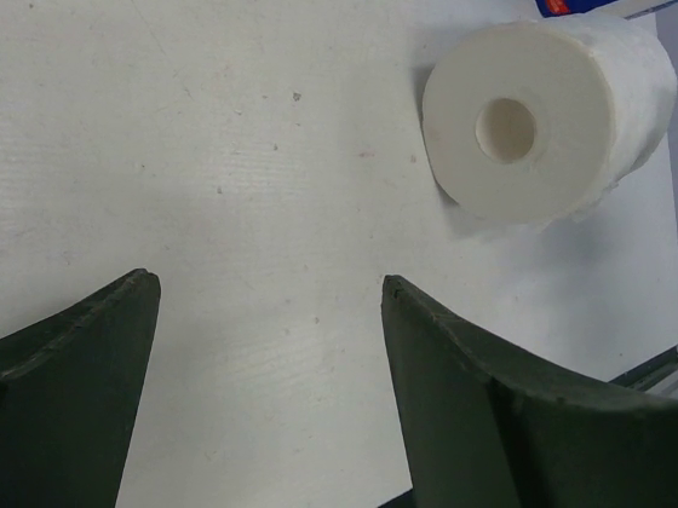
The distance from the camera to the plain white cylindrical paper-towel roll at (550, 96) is 10.5 inches.
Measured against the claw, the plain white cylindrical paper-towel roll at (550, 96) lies right.
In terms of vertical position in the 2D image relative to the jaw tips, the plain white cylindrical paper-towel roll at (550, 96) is further up.
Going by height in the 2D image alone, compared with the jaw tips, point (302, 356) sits lower.
